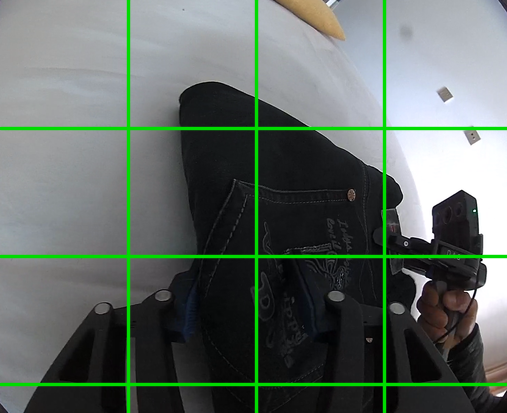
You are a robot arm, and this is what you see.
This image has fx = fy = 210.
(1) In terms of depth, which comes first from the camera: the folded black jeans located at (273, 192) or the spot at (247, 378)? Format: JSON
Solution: {"estimate": "spot at (247, 378)"}
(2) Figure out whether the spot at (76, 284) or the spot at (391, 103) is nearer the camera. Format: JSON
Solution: {"estimate": "spot at (76, 284)"}
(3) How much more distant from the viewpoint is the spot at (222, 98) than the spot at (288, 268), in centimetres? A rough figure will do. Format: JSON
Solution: {"estimate_cm": 3}
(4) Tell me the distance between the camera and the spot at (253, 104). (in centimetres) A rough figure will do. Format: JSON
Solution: {"estimate_cm": 15}
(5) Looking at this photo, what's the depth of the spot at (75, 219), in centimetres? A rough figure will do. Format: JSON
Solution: {"estimate_cm": 9}
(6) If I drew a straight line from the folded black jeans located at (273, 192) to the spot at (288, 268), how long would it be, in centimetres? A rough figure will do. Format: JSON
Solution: {"estimate_cm": 4}
